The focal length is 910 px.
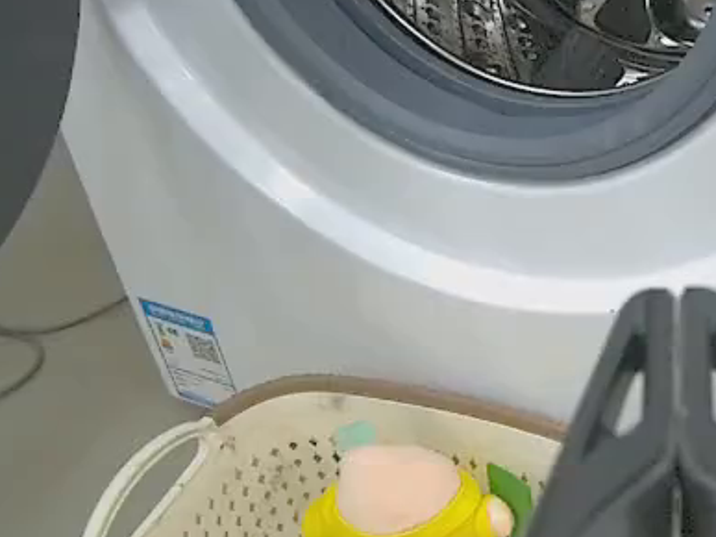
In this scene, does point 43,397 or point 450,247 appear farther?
point 43,397

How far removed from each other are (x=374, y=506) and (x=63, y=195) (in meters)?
0.747

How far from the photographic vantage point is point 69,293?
1.048 m

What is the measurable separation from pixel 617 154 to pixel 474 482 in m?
0.237

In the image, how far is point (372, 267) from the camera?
0.600 m

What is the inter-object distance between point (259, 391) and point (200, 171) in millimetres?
148

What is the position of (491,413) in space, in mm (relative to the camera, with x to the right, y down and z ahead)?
(85, 96, 598)

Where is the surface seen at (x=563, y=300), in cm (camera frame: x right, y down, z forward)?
(11.8, 2.0, 53.1)

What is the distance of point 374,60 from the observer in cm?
56.8

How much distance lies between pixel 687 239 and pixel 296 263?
0.892ft

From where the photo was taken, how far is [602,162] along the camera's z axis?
1.558 ft

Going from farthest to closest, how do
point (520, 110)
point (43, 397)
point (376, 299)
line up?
point (43, 397)
point (376, 299)
point (520, 110)

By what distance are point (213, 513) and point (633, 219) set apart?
33.9 centimetres

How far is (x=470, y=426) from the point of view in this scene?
1.979 ft

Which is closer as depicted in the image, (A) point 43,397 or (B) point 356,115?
(B) point 356,115

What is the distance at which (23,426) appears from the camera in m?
0.899

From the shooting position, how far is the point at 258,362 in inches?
29.03

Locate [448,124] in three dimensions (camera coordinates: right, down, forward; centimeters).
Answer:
(5.1, -8.2, 53.2)

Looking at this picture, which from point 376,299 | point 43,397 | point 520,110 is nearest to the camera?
point 520,110

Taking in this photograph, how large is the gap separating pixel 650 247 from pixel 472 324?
13.7cm

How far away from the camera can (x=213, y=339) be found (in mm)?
751

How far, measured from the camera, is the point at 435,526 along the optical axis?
0.561m
